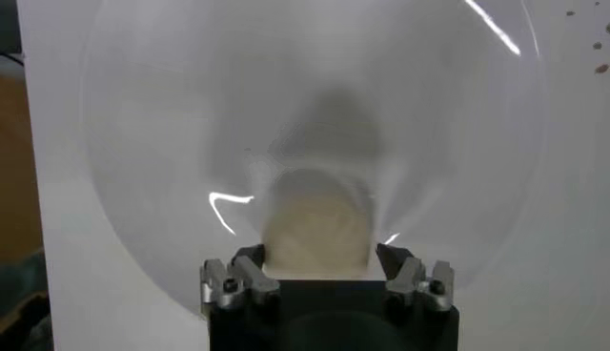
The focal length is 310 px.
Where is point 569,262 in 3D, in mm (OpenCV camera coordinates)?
(218, 72, 258)

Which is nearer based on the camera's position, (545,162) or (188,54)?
(188,54)

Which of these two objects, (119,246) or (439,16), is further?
(119,246)

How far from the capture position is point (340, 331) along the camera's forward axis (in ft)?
0.409

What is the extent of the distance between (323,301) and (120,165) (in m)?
0.176

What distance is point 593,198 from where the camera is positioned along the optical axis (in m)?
0.249

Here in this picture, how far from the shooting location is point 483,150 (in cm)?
24.0

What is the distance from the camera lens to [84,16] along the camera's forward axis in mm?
220

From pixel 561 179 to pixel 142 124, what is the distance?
0.325 metres

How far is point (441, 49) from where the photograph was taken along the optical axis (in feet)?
0.744

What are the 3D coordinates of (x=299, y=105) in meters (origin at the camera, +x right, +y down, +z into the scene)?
(-0.007, -0.053, 0.231)

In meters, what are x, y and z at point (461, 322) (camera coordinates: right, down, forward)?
(0.130, 0.124, 0.263)

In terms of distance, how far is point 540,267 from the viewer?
10.17 inches

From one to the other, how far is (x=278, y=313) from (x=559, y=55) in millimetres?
267

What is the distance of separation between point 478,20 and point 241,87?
177 millimetres

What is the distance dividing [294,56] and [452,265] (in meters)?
0.206

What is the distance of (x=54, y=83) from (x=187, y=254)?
15.8 cm

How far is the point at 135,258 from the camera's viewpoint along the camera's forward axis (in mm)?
241

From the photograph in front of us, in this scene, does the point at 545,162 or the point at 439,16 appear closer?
the point at 439,16

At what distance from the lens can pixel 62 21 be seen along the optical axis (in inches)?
8.65

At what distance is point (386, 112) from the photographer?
23.4cm
